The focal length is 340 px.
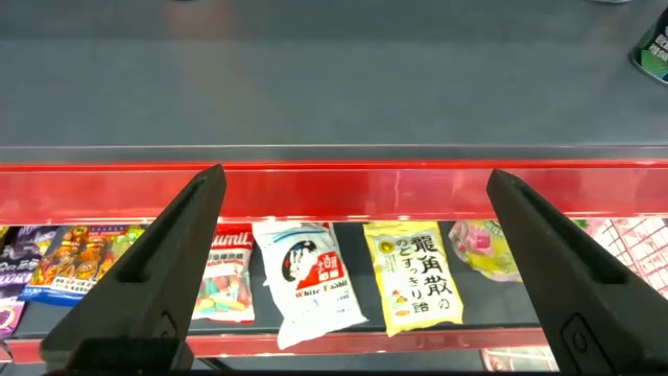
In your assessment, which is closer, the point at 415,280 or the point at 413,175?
the point at 413,175

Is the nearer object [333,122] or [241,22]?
[333,122]

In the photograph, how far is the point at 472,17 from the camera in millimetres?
287

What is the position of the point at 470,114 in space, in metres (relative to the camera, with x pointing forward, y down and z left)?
(0.204, -0.048, -0.084)

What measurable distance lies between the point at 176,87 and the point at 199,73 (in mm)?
19

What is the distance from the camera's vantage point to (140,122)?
0.670ft

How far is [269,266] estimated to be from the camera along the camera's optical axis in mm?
526

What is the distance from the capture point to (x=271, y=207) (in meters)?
0.197

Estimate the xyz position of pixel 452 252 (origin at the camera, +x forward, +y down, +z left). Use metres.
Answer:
(0.593, 0.101, -0.212)

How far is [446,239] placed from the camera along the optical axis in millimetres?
605

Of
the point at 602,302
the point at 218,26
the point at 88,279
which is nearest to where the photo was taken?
the point at 602,302

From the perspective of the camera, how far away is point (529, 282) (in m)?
0.103

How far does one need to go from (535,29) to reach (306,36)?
0.610ft

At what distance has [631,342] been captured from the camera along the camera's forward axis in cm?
6.7

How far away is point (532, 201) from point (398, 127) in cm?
10.0

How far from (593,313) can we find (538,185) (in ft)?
0.441

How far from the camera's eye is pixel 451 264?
58.3cm

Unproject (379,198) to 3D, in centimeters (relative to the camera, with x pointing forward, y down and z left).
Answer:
(19.6, 0.3, -2.8)

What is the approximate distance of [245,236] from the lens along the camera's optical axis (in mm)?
566

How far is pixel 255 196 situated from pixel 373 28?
0.565 ft

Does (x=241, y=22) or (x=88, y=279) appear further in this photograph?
(x=88, y=279)

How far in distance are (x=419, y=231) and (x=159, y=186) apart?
47.9 centimetres

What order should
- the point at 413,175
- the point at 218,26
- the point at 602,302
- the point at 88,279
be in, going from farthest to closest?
the point at 88,279 → the point at 218,26 → the point at 413,175 → the point at 602,302
